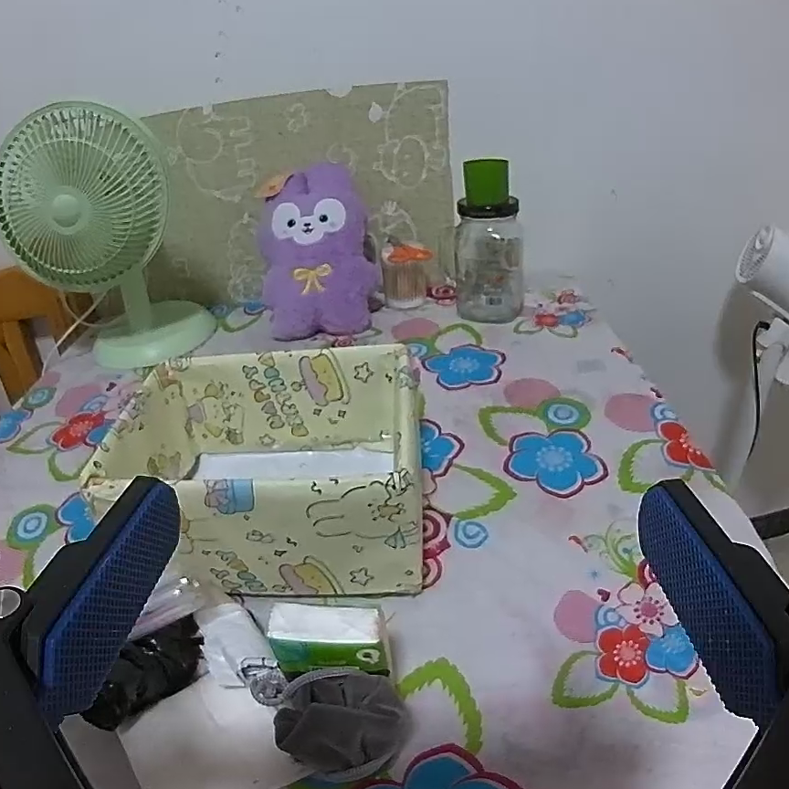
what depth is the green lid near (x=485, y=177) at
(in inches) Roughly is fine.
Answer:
Approx. 24 inches
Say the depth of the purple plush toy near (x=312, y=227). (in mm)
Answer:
Approx. 654 millimetres
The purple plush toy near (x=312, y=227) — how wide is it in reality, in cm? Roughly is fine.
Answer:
Approx. 12 centimetres
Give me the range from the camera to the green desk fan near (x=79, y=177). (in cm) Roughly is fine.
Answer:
Approx. 49 centimetres
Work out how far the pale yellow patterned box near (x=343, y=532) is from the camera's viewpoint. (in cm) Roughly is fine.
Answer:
Approx. 29 centimetres
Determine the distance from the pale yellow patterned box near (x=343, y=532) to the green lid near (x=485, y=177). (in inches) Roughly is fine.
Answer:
Approx. 17 inches
